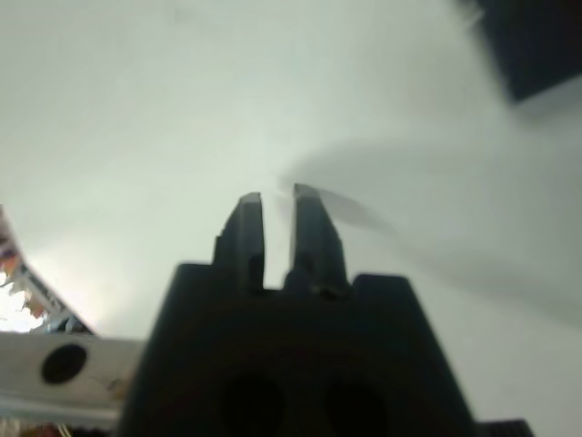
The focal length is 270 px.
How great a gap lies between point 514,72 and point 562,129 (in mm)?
20

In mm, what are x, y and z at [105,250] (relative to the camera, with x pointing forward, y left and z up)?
(289, 183, -33)

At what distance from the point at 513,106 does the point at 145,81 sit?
0.16 meters

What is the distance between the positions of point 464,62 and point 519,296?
3.07 inches

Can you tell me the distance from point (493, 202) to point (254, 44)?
0.331 ft

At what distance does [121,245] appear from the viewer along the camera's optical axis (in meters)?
0.26

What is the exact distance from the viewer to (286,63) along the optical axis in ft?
0.33

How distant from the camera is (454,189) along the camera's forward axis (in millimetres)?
88

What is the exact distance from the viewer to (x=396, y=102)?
0.09m

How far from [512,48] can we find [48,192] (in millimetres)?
407

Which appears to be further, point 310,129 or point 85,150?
point 85,150

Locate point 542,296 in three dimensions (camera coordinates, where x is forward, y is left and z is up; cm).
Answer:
(8.6, -8.8, -2.5)

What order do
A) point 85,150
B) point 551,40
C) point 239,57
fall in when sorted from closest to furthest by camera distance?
point 551,40
point 239,57
point 85,150

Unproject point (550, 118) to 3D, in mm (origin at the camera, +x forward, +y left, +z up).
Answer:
(68, -72, 27)

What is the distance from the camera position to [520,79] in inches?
2.69

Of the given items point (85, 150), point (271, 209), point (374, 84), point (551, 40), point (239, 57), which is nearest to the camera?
point (551, 40)

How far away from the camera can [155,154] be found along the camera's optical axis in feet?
0.55

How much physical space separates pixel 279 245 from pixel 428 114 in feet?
0.29

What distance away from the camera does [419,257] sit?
4.07 inches

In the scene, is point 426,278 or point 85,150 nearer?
point 426,278

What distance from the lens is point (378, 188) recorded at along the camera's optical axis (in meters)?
0.10

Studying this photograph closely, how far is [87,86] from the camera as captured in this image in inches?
6.94
